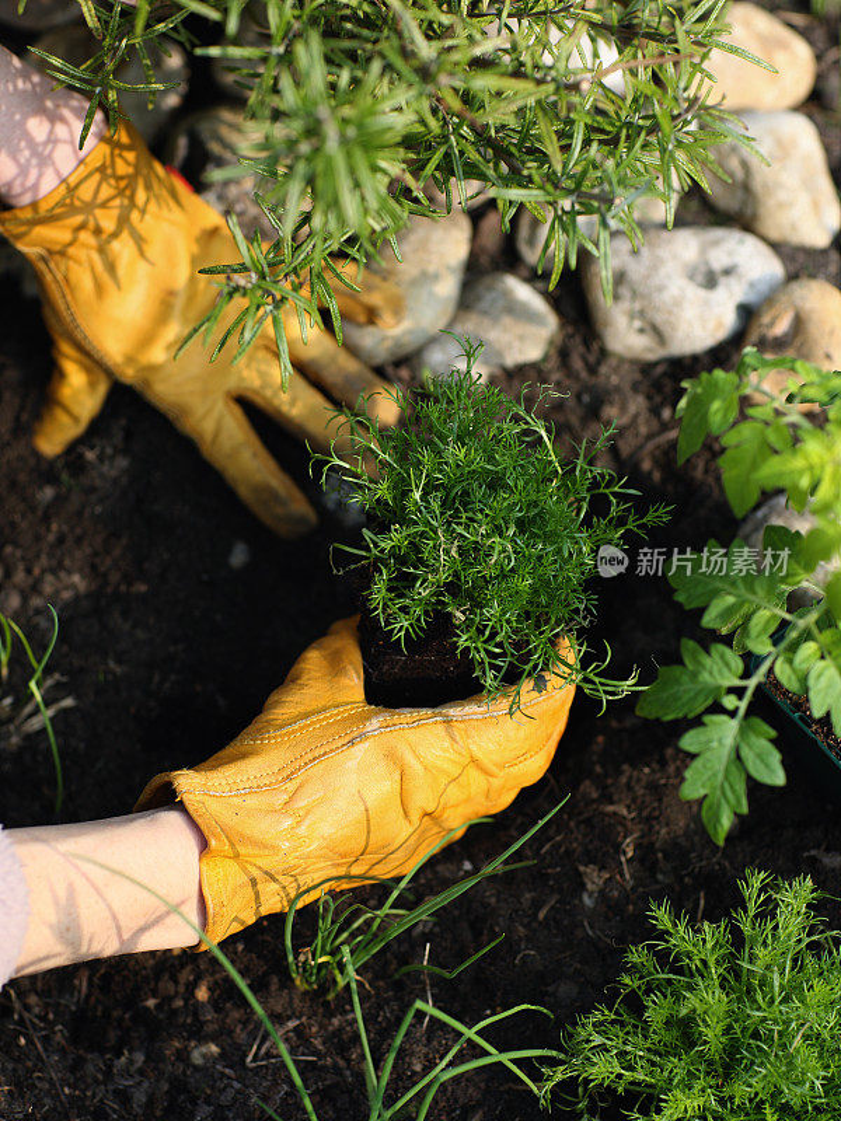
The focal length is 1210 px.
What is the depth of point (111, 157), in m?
0.551
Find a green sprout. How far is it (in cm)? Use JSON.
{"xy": [487, 528], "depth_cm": 47.3}
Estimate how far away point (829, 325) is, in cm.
61.7
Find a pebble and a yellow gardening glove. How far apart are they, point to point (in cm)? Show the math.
Pebble: at (680, 290), depth: about 63.4 cm
Yellow gardening glove: at (351, 783), depth: about 49.8 cm
Gap in the image plane: about 28.6 cm
Depth gap = 63.4 - 49.8 = 13.6 cm
Total distance = sqrt(gap in the image plane^2 + depth gap^2) = sqrt(28.6^2 + 13.6^2) = 31.7 cm
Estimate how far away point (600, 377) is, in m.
0.652
